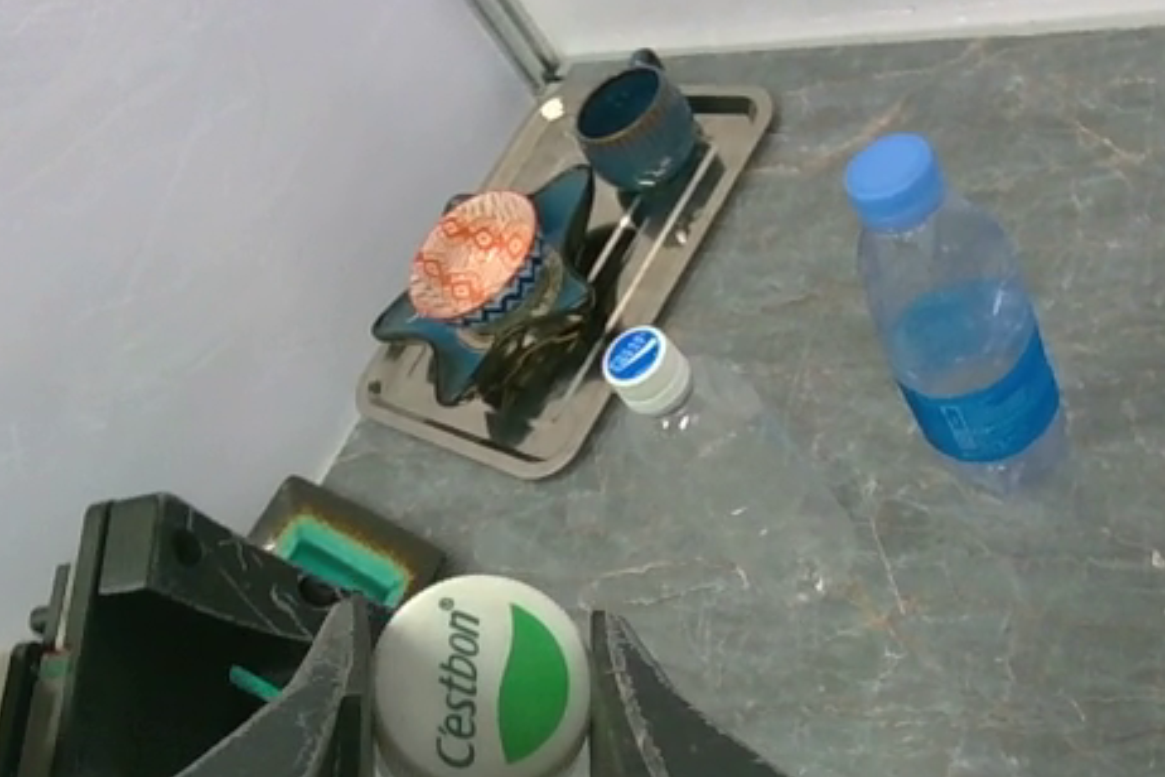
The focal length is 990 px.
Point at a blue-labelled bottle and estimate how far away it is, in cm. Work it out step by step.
Location: (956, 339)
Opposite edges: (877, 333), (1025, 283)
Apparent span = √((1025 - 877)² + (333 - 283)²) = 156 px
Physical span ≈ 6.3 cm
Depth = focal length · physical span / apparent span = 990 · 6.3 / 156 = 40.0 cm
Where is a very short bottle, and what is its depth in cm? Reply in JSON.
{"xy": [646, 369], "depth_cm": 40.0}
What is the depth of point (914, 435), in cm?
55.3
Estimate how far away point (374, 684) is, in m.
0.12
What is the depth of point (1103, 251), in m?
0.54
